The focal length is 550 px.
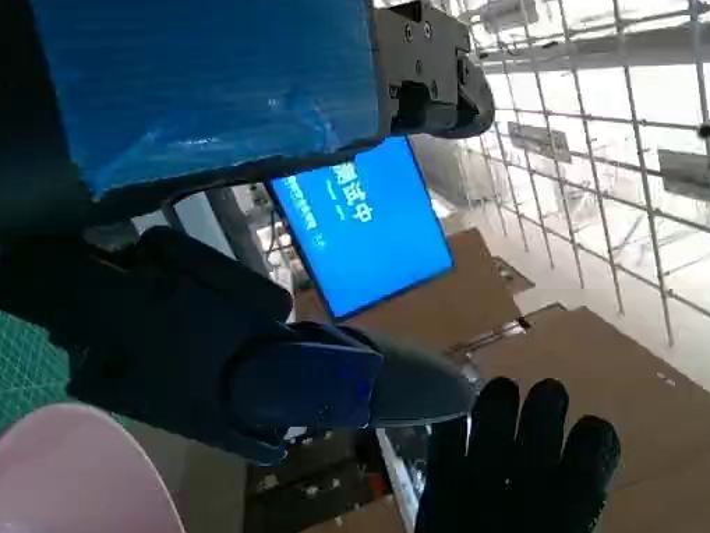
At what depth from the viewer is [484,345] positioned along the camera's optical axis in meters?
3.696

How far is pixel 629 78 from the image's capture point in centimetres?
321.4

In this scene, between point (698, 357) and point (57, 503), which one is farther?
point (698, 357)

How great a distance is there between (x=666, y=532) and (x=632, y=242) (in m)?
2.172

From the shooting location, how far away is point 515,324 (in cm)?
379.1

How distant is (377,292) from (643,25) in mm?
2631

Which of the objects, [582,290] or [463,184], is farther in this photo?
[463,184]

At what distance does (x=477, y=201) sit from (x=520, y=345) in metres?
2.247

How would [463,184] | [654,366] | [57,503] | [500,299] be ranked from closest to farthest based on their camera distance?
[57,503] < [654,366] < [500,299] < [463,184]

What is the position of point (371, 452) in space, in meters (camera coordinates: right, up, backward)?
(0.098, -1.048, -3.116)

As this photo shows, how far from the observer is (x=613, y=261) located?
155.04 inches

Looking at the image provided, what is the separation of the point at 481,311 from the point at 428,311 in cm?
37.5

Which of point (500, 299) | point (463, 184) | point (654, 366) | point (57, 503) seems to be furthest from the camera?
point (463, 184)

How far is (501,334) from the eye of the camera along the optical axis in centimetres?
375.1

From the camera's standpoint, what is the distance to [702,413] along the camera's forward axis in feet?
8.349

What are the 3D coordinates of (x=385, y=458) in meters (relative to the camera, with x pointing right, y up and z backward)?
(0.171, -1.049, -3.024)

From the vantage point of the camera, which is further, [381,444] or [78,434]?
[381,444]

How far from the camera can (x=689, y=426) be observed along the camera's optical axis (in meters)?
2.502

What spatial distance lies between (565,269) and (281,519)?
3.016 m

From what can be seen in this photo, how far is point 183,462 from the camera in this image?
253.4 cm

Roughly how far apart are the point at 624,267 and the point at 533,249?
1155 millimetres

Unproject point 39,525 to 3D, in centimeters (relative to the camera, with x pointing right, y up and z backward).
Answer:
(-15.9, -13.1, -29.0)

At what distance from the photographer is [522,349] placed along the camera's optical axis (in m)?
3.520
